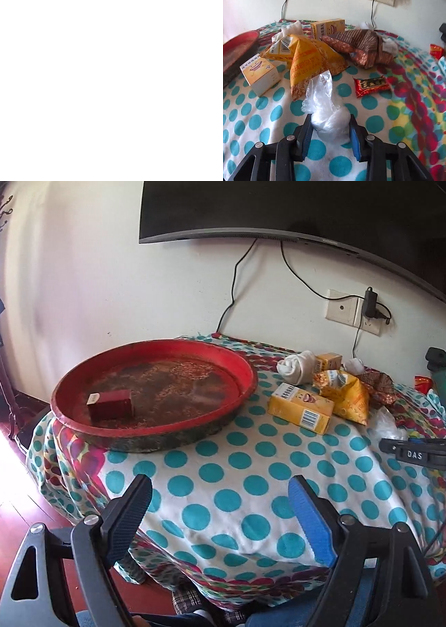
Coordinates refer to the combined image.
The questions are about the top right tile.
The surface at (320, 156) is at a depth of 10.1 cm.
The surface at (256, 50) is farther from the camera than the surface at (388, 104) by 8.4 cm.
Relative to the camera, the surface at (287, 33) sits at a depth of 19.2 cm.
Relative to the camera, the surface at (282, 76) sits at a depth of 17.0 cm.
